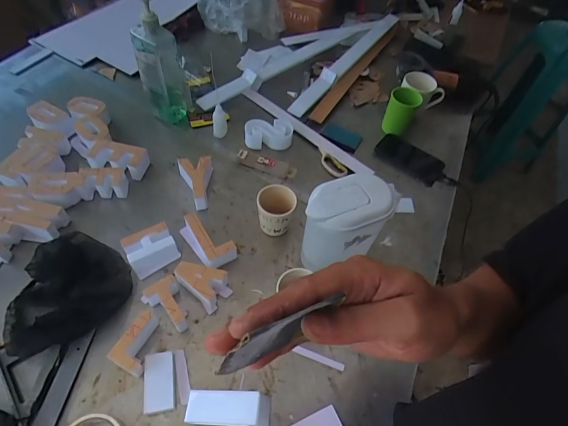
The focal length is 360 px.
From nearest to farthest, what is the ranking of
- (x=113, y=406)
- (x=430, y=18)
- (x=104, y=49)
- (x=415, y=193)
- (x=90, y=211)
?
(x=113, y=406) → (x=90, y=211) → (x=415, y=193) → (x=104, y=49) → (x=430, y=18)

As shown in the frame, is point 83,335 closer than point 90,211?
Yes

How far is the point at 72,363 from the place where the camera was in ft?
1.845

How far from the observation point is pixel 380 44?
108.8 centimetres

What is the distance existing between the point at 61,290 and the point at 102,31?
70.7cm

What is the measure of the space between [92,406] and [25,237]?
0.356 metres

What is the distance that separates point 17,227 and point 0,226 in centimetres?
2.7

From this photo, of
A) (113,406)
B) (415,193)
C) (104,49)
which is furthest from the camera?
(104,49)

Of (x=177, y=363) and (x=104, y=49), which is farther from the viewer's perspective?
(x=104, y=49)

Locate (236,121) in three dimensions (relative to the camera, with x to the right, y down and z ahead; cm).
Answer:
(-12.6, -24.5, 95.4)

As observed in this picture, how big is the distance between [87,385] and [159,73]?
65.6cm

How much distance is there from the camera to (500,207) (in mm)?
1929

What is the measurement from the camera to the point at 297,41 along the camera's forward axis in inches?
42.51

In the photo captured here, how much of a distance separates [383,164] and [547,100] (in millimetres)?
1186

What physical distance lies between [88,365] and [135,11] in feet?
2.323

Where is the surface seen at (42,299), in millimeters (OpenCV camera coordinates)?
(-410, 147, 609)

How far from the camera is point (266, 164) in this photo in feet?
2.702

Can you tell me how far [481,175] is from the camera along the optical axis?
1.718 metres

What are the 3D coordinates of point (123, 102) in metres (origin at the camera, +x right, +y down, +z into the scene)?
(-0.438, -0.302, 0.976)

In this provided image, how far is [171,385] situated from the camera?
0.545 metres

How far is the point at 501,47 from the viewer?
1179 mm

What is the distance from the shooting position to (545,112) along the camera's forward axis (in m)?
1.601
